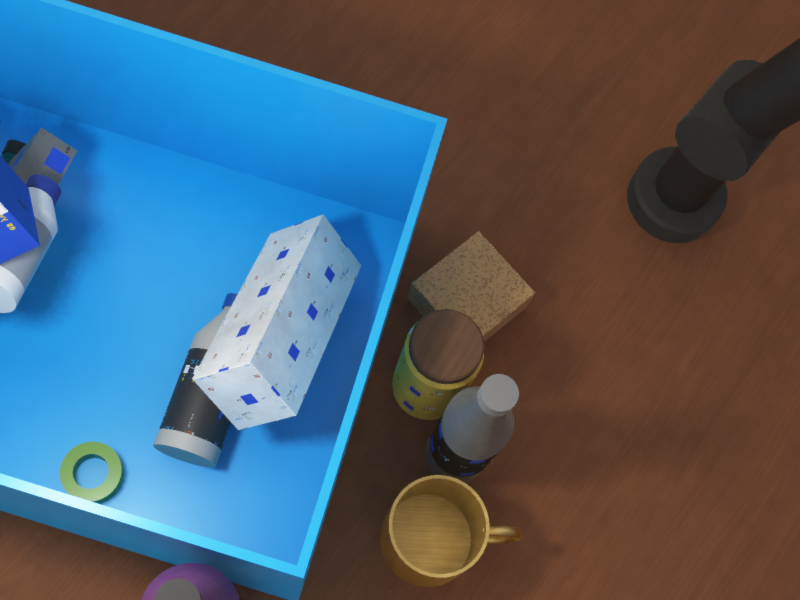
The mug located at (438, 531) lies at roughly 1065 millimetres from the camera.
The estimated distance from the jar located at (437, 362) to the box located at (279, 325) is 140 millimetres.
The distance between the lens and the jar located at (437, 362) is 976 millimetres.
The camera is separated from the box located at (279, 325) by 972 millimetres.
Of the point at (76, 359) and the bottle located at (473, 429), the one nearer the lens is the bottle located at (473, 429).
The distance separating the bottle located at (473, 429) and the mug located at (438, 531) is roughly 176 millimetres.
